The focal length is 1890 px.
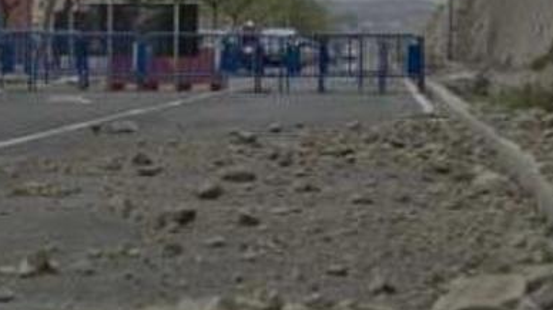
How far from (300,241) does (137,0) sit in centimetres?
6528

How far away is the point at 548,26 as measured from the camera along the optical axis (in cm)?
5517

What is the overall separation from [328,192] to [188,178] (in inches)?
66.9

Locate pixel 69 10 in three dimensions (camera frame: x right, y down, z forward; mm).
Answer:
(-6668, -4650, 60677)

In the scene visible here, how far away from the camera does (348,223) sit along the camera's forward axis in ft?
37.7

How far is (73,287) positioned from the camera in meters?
8.91

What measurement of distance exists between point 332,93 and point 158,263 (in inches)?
1179

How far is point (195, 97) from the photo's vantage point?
36250mm

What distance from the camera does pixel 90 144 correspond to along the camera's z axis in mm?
19701

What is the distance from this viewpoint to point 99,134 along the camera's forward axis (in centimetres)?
2178

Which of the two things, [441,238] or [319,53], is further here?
[319,53]

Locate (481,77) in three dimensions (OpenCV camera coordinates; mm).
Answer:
(3925, -1491, 36334)

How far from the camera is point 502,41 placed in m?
71.9

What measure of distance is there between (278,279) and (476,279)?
1256 millimetres

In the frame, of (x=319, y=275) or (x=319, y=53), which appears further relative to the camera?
(x=319, y=53)

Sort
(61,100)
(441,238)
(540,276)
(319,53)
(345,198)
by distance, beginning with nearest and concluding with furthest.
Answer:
(540,276)
(441,238)
(345,198)
(61,100)
(319,53)

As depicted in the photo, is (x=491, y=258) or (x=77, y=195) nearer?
(x=491, y=258)

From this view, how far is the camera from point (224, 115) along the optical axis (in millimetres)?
27144

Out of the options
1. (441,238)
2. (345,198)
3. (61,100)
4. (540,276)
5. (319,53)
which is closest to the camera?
(540,276)

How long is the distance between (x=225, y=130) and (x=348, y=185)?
858cm

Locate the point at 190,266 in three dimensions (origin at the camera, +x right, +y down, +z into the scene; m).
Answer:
(-0.44, 0.57, 9.65)

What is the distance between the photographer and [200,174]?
50.2ft

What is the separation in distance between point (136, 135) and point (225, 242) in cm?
1091
